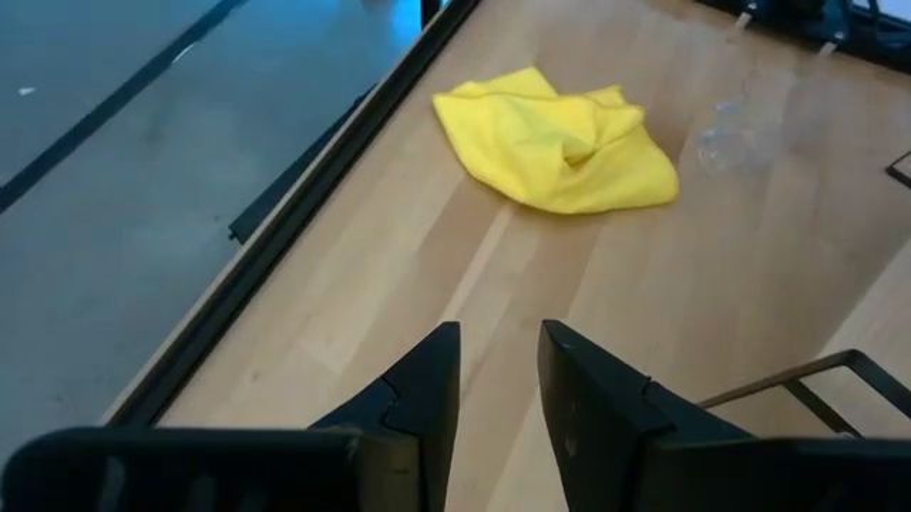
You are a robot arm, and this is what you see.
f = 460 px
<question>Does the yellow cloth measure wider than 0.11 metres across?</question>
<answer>Yes.</answer>
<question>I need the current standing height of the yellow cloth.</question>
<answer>Roughly 0.058 metres.</answer>
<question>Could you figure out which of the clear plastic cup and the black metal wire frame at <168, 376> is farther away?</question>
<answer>The clear plastic cup.</answer>
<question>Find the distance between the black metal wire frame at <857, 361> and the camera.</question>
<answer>Roughly 0.203 metres.</answer>
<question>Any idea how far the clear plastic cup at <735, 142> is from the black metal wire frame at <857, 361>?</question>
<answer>Roughly 0.367 metres.</answer>
